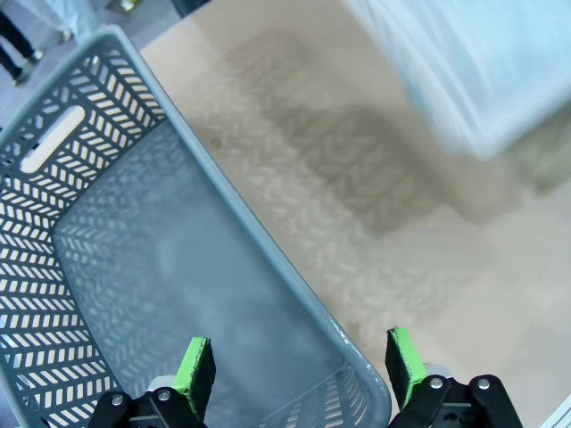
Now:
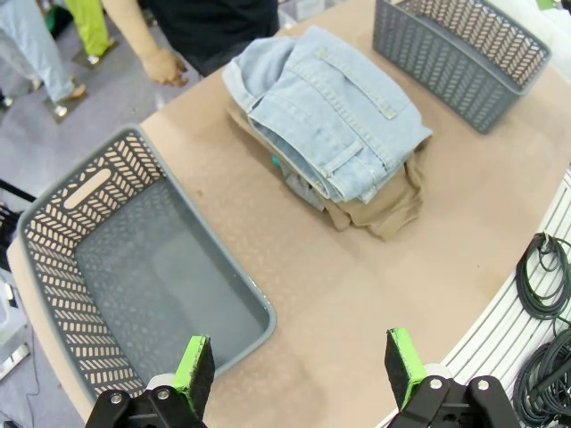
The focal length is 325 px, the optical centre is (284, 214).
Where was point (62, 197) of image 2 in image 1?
[15, 156]
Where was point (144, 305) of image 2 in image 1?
[142, 320]
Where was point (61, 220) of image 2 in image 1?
[21, 191]
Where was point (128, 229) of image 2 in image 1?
[121, 200]
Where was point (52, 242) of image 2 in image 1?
[14, 224]
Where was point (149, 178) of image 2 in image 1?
[149, 118]
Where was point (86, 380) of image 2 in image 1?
out of view
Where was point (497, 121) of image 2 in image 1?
out of view
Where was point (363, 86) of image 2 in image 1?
out of view
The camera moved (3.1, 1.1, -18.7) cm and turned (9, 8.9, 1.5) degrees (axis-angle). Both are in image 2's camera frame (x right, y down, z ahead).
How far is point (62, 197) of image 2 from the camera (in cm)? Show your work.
Match in image 1: (15, 156)
Lens distortion: too large to triangulate
Depth: about 35.9 cm
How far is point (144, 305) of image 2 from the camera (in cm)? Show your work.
Match in image 1: (142, 320)
Lens distortion: too large to triangulate
Depth: about 40.8 cm
